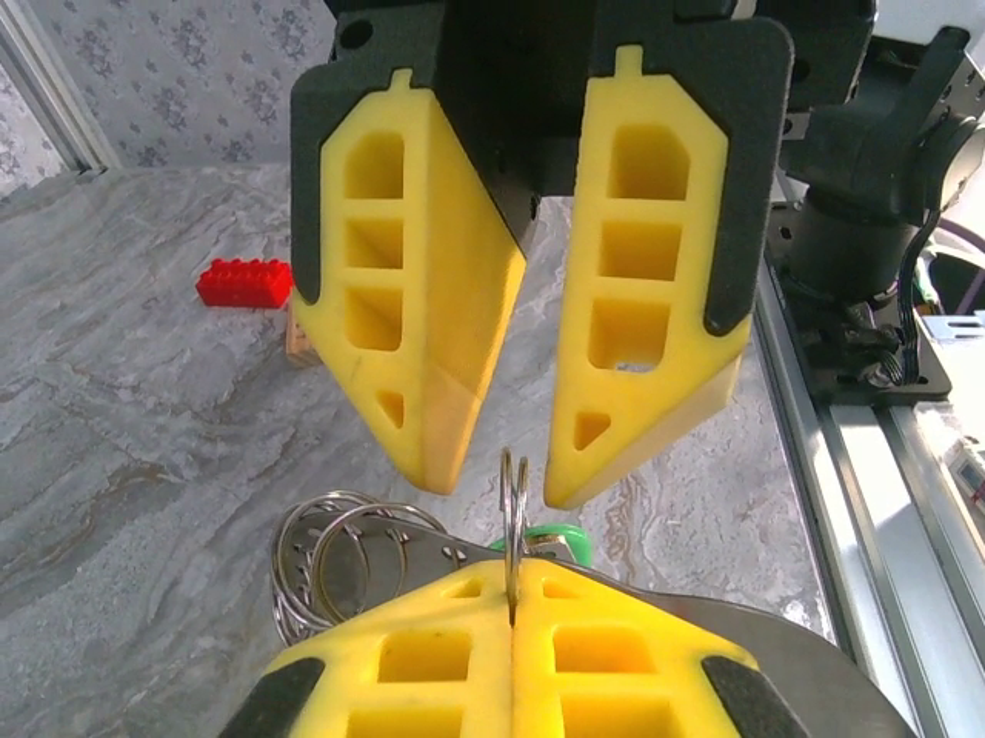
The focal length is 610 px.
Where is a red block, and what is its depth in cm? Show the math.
Pixel: (237, 283)
Endpoints: (242, 307), (245, 262)
Size in the image = sqrt((245 - 242)^2 + (307 - 262)^2) = 45 px
True size: about 3.3 cm
Distance = focal length * true size / size in the image = 610 * 3.3 / 45 = 44.7 cm
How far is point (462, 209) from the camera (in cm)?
10.6
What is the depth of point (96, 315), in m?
0.460
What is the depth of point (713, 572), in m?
0.266
